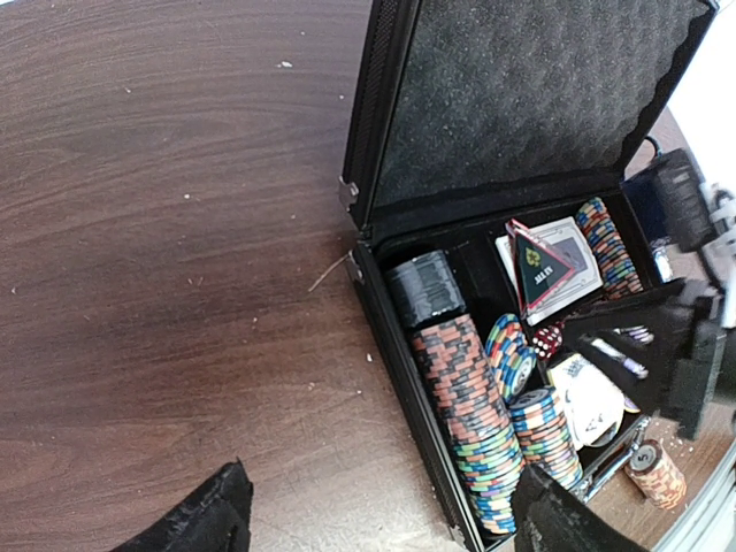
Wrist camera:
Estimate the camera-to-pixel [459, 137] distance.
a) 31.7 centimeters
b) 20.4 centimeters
b) 20.4 centimeters
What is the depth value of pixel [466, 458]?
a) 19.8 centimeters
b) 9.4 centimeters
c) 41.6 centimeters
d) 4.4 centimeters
a) 19.8 centimeters
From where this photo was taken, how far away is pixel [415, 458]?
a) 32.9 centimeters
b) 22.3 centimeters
b) 22.3 centimeters
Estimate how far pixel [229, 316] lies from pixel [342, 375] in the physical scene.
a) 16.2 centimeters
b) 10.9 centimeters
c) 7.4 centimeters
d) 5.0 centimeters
c) 7.4 centimeters
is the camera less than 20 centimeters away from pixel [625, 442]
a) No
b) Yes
a) No
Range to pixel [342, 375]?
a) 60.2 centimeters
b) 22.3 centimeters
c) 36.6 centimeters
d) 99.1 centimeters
b) 22.3 centimeters
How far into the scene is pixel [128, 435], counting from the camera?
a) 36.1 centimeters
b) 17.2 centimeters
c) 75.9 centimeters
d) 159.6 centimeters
b) 17.2 centimeters
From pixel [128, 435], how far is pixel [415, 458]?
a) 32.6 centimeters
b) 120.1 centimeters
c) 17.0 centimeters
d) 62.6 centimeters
c) 17.0 centimeters
